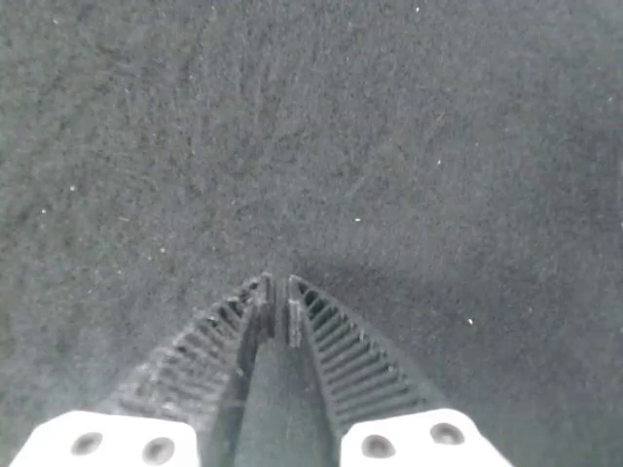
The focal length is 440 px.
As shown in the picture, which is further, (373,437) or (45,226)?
(45,226)

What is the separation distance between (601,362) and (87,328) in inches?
6.13

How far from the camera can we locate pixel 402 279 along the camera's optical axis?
0.444ft

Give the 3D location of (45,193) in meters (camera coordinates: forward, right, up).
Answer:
(0.135, -0.079, 0.010)

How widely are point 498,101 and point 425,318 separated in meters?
0.07

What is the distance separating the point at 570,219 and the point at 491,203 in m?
0.03

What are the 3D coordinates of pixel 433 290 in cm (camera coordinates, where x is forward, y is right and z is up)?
(13.5, 3.9, -1.9)

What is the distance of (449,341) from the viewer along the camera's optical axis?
13.4 centimetres

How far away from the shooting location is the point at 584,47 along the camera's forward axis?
0.14 meters

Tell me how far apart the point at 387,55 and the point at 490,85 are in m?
0.03

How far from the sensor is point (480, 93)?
0.463ft

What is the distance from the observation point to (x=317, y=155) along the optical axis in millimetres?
138

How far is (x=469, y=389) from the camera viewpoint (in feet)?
0.44

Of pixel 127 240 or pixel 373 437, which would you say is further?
pixel 127 240

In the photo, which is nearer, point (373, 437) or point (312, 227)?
point (373, 437)

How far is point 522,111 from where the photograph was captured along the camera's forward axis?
142 millimetres

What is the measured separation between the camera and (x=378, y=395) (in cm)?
8.7

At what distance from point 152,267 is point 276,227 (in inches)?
1.56

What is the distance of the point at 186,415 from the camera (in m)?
0.08

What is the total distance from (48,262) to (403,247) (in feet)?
0.35

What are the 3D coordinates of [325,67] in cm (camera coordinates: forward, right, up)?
(14.0, 0.6, 5.0)
